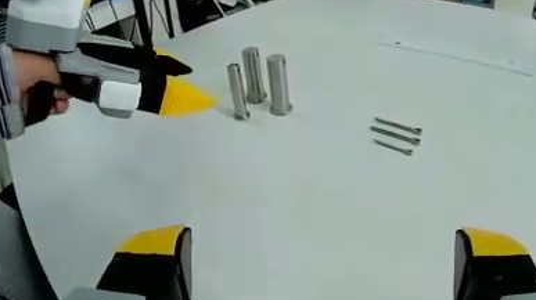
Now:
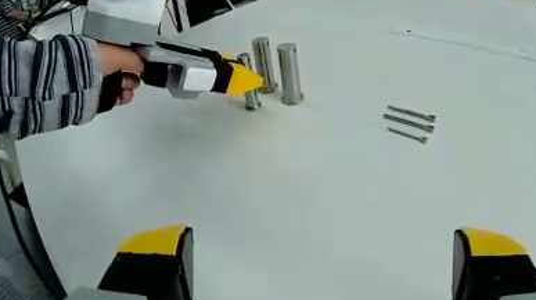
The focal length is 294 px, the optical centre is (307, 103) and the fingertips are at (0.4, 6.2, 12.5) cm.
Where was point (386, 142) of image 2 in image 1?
[373, 154]
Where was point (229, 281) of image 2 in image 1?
[222, 286]
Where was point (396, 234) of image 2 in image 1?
[383, 243]
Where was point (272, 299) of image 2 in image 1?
out of view
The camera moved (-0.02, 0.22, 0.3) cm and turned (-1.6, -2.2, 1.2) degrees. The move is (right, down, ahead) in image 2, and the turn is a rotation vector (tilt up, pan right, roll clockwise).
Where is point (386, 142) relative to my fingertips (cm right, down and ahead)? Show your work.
In image 1: (373, 154)
Lens distortion: small
Without the rotation = (373, 154) rotated by (1.6, 2.2, -1.2) degrees = (386, 145)
Parallax in y = 145 − 142 = 3 px, too small to triangulate
Estimated depth ≈ 25.5 cm
Right of the camera ≈ 7.1 cm
Down from the camera ≈ 3.5 cm
From the fingertips = (right, down, depth) − fingertips = (7.1, 3.5, 25.5) − (0.4, 6.2, 12.5) = (6.7, -2.7, 13.0) cm
Between the fingers? no
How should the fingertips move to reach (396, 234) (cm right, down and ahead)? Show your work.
In image 1: (383, 243)
Lens distortion: too large to triangulate
Estimated depth ≈ 17.4 cm
Right of the camera ≈ 5.9 cm
Down from the camera ≈ 8.7 cm
From the fingertips = (right, down, depth) − fingertips = (5.9, 8.7, 17.4) − (0.4, 6.2, 12.5) = (5.5, 2.5, 4.9) cm
Between the fingers? no
